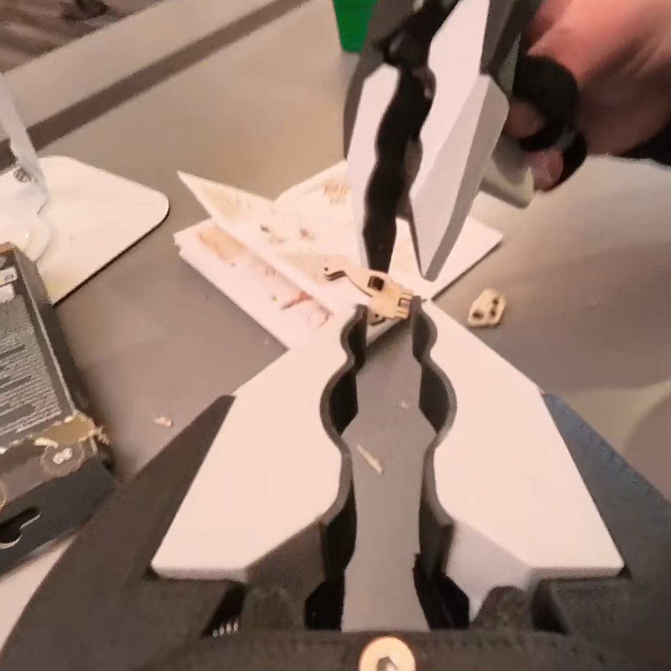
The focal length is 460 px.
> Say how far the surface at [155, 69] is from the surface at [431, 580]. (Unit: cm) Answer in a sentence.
The 3D distance between the surface at [155, 69] and the surface at [431, 580] comes to 60.7 centimeters.
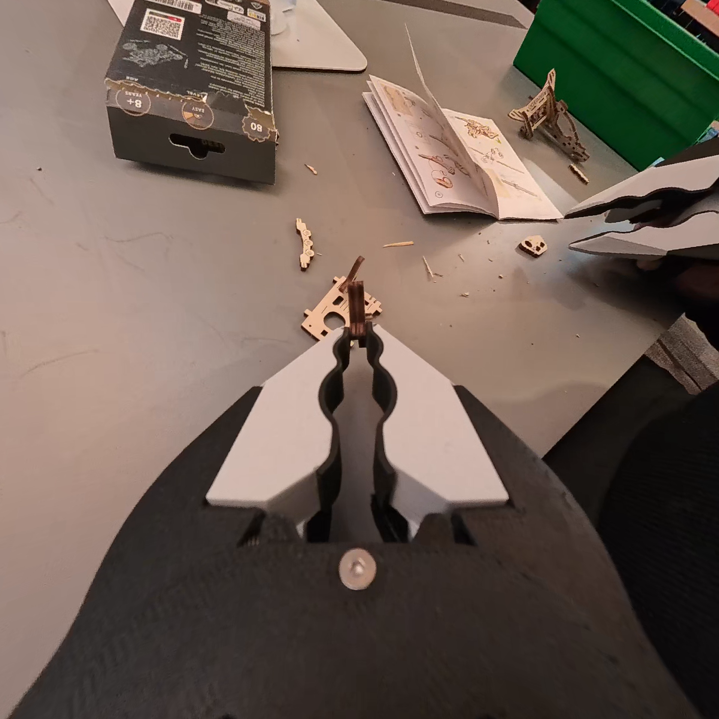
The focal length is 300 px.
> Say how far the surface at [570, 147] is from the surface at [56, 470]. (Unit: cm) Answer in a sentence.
The 3D distance between the surface at [570, 147] and the surface at [56, 470] comes to 56.9 centimeters.
